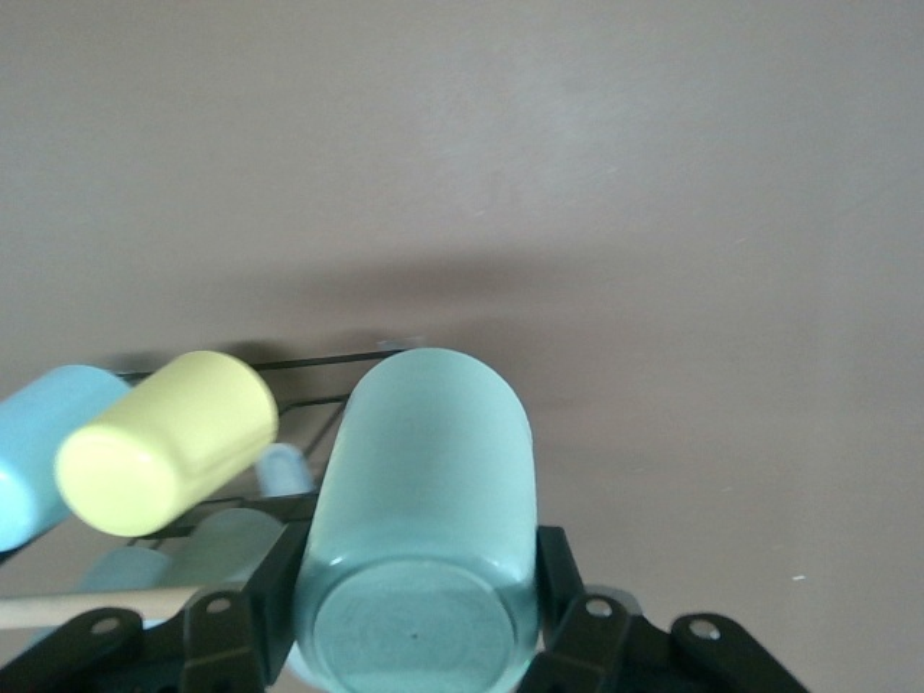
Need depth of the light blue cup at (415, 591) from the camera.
Somewhere near 12 centimetres.
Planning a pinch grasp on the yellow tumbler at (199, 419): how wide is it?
About 6 centimetres across.
